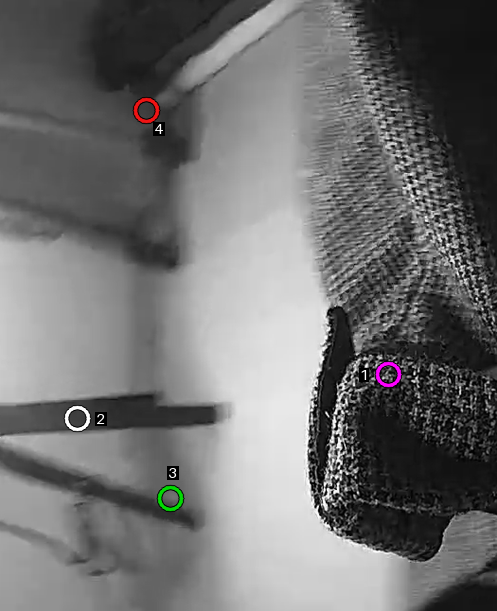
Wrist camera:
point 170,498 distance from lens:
16.8 inches
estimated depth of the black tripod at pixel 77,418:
14.0 inches
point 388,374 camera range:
3.9 inches
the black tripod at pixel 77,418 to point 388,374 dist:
11.6 inches
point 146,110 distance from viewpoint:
25.7 inches
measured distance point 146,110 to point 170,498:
17.4 inches
